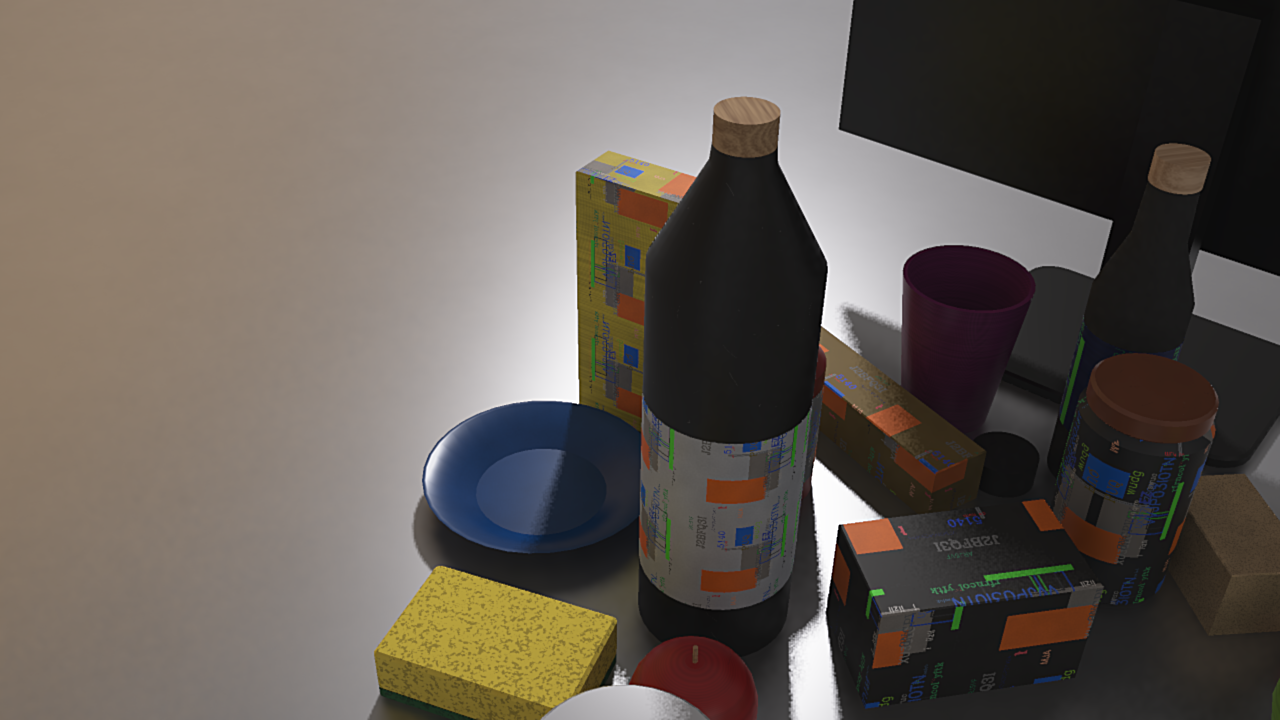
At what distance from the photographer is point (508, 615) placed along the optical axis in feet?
2.27

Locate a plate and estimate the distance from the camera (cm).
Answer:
(536,476), 83.3 cm

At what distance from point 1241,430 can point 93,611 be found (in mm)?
748

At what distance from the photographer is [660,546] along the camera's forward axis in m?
0.68

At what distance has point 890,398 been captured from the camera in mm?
847

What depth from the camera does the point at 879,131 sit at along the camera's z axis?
3.291 feet

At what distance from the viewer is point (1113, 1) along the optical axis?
0.84 m

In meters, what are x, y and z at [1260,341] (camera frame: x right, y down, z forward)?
(0.470, -0.014, 0.965)

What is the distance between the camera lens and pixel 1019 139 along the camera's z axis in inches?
36.56

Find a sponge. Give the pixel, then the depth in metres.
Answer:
[492, 650], 0.671 metres

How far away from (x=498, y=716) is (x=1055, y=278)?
2.008 ft

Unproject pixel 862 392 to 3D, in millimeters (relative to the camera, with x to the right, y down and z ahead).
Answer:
(149, 22, 852)

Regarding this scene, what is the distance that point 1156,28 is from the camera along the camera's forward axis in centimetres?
83.1

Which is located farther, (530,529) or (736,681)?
(530,529)

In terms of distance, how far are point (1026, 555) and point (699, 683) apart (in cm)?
19.5

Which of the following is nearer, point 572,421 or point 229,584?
point 229,584

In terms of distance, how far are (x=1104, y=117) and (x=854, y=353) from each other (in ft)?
0.78

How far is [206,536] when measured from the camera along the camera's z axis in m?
0.79
